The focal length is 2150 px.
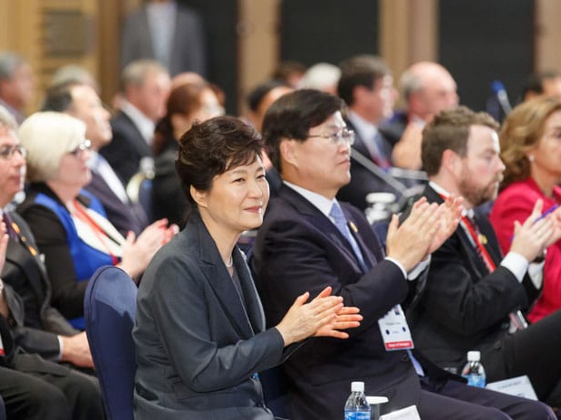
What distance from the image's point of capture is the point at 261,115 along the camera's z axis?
13314 millimetres

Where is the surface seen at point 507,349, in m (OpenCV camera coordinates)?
(0.77, 0.47, 7.28)

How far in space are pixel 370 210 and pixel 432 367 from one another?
3.53 m

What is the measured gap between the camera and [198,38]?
59.8ft

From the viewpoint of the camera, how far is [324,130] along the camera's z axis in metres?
6.68

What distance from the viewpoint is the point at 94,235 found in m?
8.12

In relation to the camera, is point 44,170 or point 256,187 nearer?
point 256,187

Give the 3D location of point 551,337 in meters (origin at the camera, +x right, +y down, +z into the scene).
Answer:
(0.91, 0.43, 7.25)

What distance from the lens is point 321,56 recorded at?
1866cm

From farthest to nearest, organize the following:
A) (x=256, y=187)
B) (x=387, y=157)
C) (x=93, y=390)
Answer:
(x=387, y=157)
(x=93, y=390)
(x=256, y=187)

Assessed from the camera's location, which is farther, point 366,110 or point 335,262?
point 366,110

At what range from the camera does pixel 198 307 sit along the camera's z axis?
17.3 feet

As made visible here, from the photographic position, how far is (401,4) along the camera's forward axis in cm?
1820

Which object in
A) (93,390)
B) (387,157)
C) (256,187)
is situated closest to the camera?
(256,187)

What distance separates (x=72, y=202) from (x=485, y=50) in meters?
10.3

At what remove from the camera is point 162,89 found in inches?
617

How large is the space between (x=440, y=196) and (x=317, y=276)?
53.4 inches

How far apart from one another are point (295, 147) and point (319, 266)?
1.86 ft

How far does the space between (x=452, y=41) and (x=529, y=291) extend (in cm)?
1090

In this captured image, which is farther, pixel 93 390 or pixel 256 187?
pixel 93 390

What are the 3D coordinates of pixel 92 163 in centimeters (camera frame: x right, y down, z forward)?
(-90, -22, 1027)

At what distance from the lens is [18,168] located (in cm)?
753

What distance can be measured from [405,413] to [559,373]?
1366 millimetres
